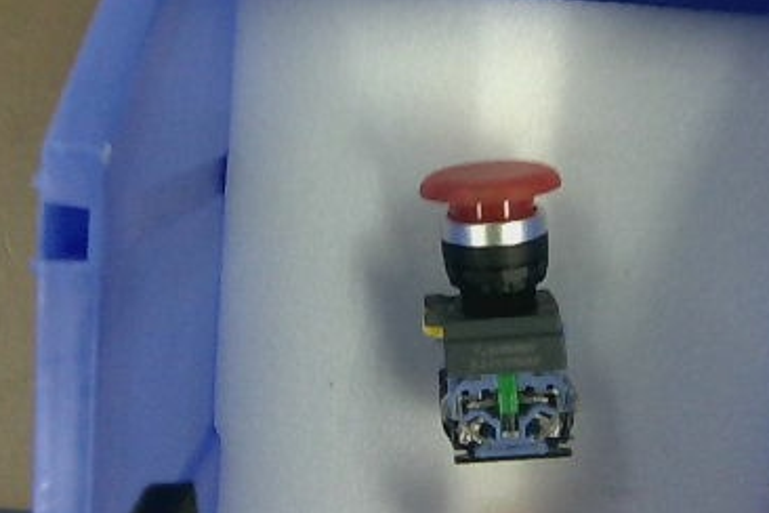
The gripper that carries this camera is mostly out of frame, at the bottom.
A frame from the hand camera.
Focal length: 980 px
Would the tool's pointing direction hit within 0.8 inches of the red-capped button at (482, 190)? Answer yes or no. No.
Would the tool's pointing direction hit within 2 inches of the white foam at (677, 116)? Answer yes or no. No.
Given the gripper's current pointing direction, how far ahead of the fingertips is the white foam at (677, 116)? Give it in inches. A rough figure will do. 5 inches.
